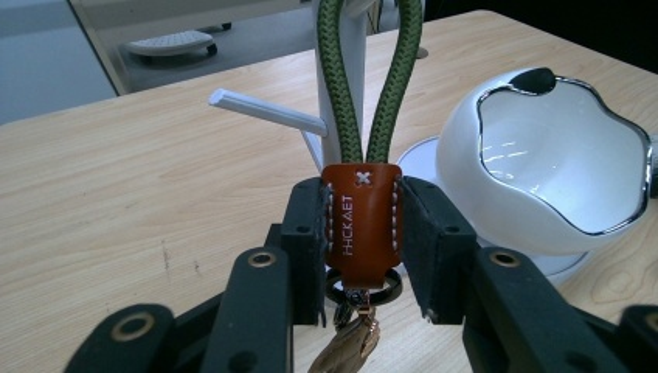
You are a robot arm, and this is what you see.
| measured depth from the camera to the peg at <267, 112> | 127 mm |
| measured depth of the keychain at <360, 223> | 96 mm |
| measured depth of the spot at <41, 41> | 1226 mm |
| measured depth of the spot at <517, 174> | 264 mm |
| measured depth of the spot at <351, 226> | 96 mm |
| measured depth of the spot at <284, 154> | 350 mm |
